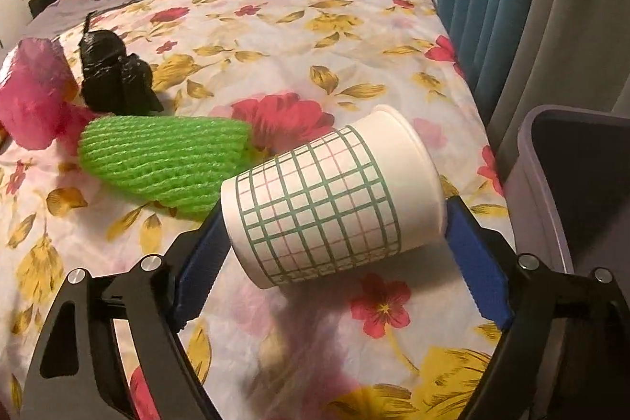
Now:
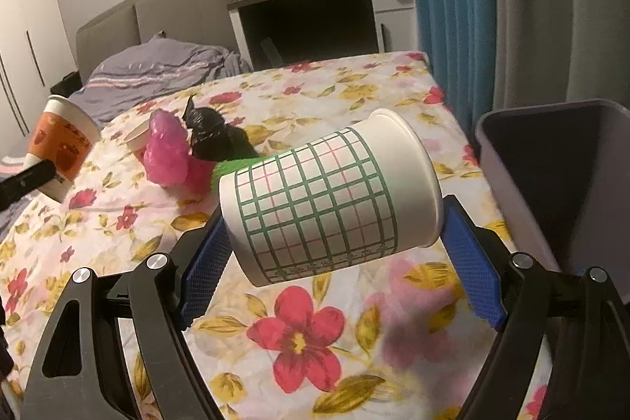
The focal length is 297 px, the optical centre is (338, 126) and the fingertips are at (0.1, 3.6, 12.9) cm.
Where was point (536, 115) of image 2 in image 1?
[595, 125]
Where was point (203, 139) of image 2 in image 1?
[89, 77]
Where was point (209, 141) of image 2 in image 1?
[95, 82]
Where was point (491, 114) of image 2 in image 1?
[541, 112]
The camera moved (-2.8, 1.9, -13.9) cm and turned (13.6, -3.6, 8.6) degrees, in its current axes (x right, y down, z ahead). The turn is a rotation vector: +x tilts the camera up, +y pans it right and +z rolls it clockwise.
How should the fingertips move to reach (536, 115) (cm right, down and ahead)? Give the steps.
In image 1: (595, 125)
Lens distortion: too large to triangulate
Depth ≈ 27.4 cm
Right of the camera ≈ 21.8 cm
Down from the camera ≈ -1.3 cm
Offset = (right, down, depth) - fingertips = (21.8, -1.3, 27.4) - (0.1, 3.6, 12.9) = (21.7, -4.9, 14.5) cm
Would the fingertips close on that exact spot? no
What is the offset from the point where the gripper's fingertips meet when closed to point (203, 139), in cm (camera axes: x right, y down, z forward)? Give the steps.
In image 1: (89, 77)
Lens distortion: too large to triangulate
Depth ≈ 32.0 cm
Right of the camera ≈ -15.7 cm
Down from the camera ≈ 1.4 cm
Offset = (right, down, depth) - fingertips = (-15.7, 1.4, 32.0) - (0.1, 3.6, 12.9) = (-15.8, -2.2, 19.1) cm
Would the fingertips close on that exact spot? no
